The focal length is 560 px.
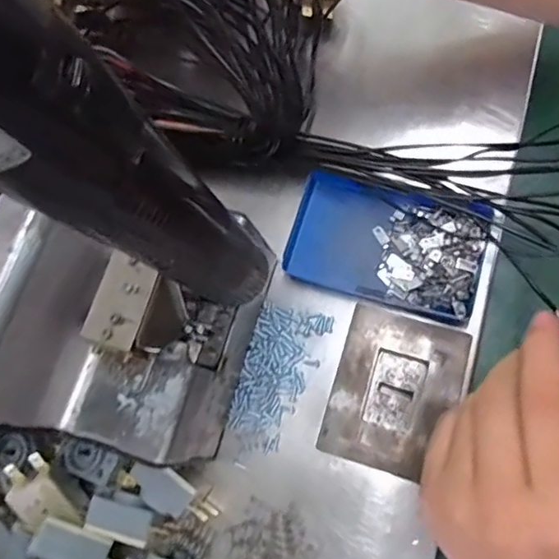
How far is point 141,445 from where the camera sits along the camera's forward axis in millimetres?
263

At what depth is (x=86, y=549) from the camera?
310 millimetres

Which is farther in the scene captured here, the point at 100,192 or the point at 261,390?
the point at 261,390

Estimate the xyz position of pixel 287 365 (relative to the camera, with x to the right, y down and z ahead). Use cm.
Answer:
(0.5, 5.0, 33.4)

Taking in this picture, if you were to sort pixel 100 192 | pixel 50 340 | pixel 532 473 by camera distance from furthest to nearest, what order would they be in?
pixel 50 340
pixel 532 473
pixel 100 192

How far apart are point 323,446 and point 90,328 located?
13.2 cm

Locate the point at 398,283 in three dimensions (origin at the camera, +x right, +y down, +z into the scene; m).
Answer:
(0.071, 0.002, 0.327)

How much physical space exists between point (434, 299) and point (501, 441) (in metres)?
0.115

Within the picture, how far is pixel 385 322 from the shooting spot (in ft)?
0.998

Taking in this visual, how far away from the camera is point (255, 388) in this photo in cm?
33.4

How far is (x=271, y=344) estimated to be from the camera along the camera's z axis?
0.338 metres

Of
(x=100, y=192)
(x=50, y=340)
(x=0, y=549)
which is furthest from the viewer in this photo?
(x=0, y=549)

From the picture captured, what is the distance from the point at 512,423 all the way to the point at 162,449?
0.497 feet

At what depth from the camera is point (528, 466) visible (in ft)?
0.676

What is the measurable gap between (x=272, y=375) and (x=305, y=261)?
7.0 cm

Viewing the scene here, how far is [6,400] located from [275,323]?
15.0 cm

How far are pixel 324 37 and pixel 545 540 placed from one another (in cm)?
33.7

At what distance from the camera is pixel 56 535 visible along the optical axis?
1.004ft

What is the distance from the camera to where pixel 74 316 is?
265 millimetres

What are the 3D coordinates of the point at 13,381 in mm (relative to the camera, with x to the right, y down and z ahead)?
(-110, 42, 244)

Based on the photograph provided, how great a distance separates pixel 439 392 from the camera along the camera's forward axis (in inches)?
11.29

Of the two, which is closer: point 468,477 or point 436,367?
point 468,477
